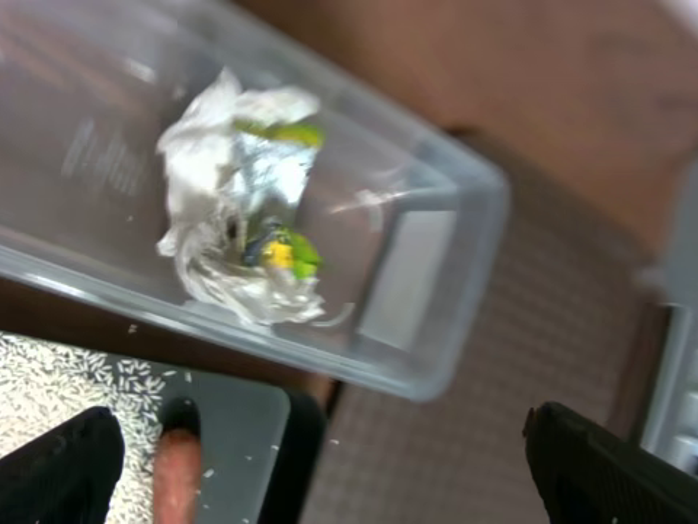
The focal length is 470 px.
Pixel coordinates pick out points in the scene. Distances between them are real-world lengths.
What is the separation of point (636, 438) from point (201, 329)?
434 millimetres

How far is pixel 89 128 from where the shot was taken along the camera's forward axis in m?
0.256

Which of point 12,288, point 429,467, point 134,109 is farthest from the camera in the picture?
point 429,467

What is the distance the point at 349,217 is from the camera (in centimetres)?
33.2

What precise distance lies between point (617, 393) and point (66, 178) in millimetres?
497

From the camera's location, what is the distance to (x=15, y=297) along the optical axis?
0.245m

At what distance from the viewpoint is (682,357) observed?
44.5 centimetres

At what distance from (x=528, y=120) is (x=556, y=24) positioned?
9.1 centimetres

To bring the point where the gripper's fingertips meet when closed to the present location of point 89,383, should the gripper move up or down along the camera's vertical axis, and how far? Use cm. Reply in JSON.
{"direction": "down", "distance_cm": 3.6}

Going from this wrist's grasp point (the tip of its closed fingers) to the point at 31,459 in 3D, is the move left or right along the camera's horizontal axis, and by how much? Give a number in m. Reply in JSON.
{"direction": "left", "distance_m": 0.040}

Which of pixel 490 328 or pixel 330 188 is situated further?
pixel 490 328

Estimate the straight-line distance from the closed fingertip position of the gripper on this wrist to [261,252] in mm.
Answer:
161

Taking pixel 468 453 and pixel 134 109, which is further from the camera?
pixel 468 453

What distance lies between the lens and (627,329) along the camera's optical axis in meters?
0.468

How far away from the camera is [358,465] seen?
34.3cm

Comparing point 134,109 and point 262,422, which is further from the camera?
point 262,422

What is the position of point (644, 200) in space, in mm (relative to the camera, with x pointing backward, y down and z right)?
(-477, -61, 289)

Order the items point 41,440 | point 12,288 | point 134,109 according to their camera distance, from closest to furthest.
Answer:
point 41,440
point 12,288
point 134,109

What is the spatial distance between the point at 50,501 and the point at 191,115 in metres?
0.216

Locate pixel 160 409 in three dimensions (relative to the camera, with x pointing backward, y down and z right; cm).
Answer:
(-28.0, 9.0, -11.5)

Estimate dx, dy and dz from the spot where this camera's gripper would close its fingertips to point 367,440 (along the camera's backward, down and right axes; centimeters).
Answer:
(-25.1, 9.6, 2.0)

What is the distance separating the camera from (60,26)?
0.806ft

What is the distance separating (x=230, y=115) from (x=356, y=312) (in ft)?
0.526

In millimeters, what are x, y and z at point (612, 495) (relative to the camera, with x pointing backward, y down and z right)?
(-70, 34, 38)

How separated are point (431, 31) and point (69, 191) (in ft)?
0.908

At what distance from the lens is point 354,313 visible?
337mm

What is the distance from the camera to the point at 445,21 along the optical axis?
36.5cm
